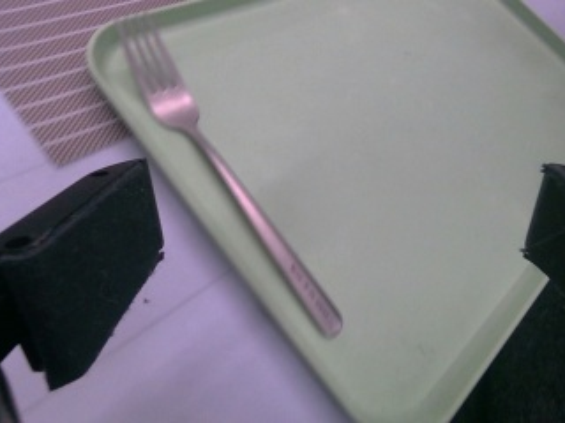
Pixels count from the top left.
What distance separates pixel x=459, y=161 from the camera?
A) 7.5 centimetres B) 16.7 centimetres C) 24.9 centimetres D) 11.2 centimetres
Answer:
C) 24.9 centimetres
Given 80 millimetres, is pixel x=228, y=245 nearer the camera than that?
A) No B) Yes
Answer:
A) No
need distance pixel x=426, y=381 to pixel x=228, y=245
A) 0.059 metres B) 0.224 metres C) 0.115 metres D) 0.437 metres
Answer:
C) 0.115 metres
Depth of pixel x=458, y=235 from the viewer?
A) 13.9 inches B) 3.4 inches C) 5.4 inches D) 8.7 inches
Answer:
D) 8.7 inches
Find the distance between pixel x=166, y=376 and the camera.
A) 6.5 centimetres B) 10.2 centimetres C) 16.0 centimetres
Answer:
C) 16.0 centimetres
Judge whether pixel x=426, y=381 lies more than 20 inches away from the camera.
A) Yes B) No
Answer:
B) No
